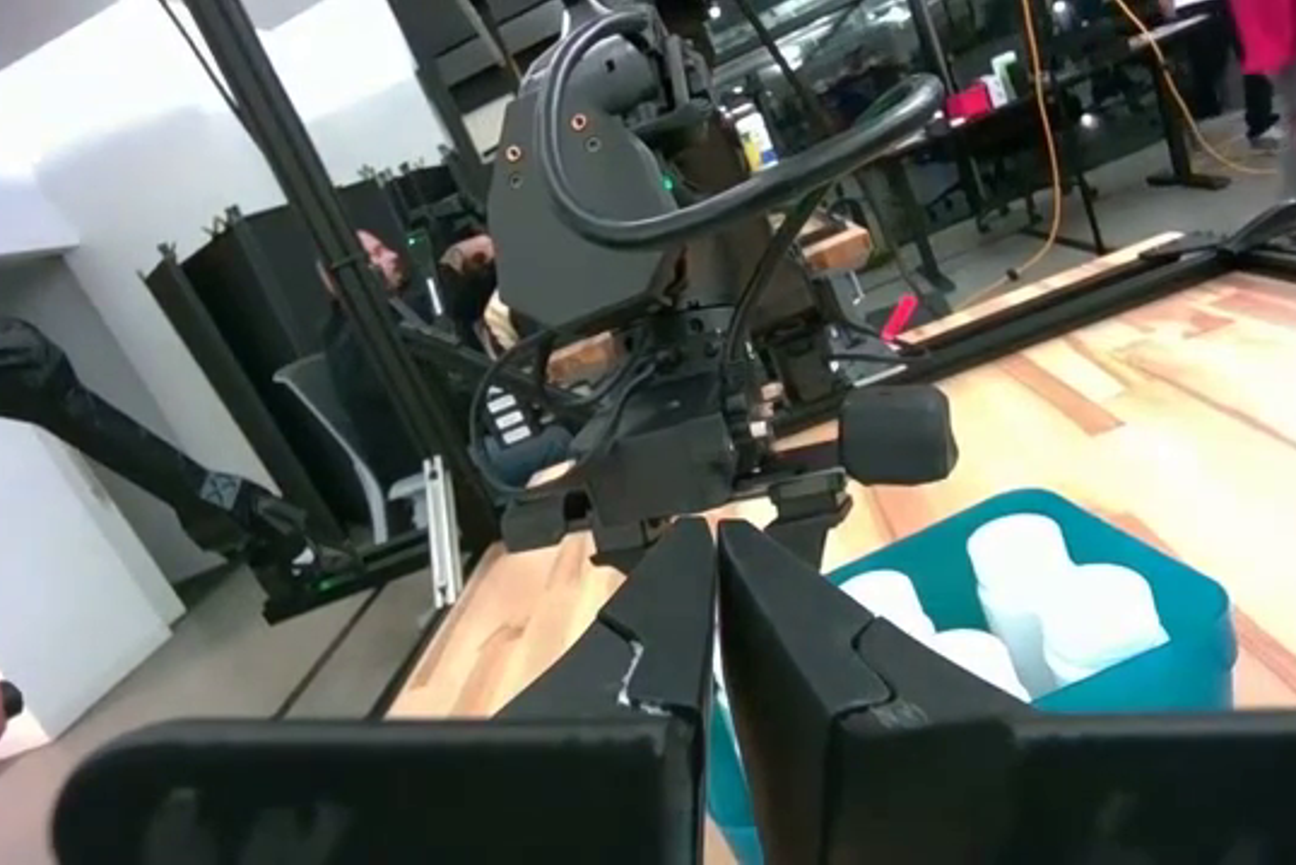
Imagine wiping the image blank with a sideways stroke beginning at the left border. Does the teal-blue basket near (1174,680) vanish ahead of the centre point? No
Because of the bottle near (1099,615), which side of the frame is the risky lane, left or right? Right
